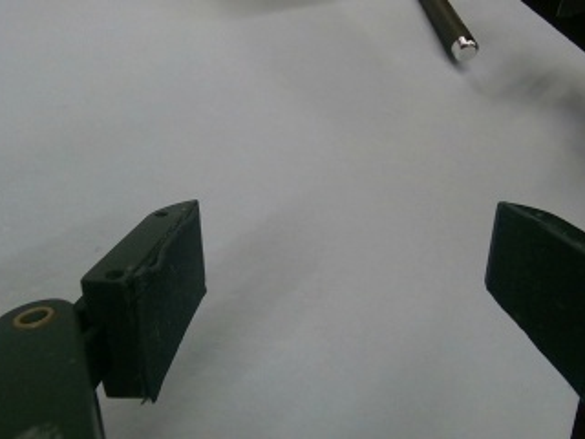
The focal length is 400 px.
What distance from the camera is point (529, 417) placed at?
170 millimetres

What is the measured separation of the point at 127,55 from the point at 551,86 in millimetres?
385

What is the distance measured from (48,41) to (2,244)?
0.334ft

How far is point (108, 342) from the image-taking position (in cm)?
6.5

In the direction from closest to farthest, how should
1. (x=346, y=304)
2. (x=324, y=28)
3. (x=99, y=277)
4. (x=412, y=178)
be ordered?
(x=99, y=277) → (x=346, y=304) → (x=412, y=178) → (x=324, y=28)

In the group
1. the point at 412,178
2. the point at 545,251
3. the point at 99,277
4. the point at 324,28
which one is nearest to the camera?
the point at 99,277

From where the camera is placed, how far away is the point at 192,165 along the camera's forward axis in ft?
0.57

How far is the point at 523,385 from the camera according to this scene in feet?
0.59

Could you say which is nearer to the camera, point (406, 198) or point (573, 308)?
point (573, 308)

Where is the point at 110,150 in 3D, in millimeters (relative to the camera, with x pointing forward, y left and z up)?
(162, 73, 28)

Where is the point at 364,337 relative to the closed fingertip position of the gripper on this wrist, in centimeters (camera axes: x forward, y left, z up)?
(5.0, -1.6, -4.6)

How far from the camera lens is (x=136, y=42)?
0.20 meters

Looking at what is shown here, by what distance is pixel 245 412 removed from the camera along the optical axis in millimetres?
130

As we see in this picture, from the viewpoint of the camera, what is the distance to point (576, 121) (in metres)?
0.36

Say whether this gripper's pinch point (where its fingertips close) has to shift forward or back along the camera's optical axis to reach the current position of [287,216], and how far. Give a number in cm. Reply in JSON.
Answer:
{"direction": "forward", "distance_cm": 6.7}

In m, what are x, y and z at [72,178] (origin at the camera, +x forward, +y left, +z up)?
(0.150, 0.082, 0.015)

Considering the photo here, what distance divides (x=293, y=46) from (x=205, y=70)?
0.230 ft

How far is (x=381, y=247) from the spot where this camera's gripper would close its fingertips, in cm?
8.4

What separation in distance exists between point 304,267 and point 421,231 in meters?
0.07

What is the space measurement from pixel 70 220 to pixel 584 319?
151 mm

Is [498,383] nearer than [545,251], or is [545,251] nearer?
[545,251]

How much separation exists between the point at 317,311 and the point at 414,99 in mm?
182

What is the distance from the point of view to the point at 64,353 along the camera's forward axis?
0.05 metres

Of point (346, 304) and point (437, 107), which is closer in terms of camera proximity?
point (346, 304)

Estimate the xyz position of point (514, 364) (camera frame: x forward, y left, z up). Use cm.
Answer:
(18.3, -10.5, -6.9)

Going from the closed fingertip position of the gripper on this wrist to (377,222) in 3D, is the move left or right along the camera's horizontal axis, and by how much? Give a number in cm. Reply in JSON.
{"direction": "right", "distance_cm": 2.9}

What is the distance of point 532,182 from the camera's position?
276 mm
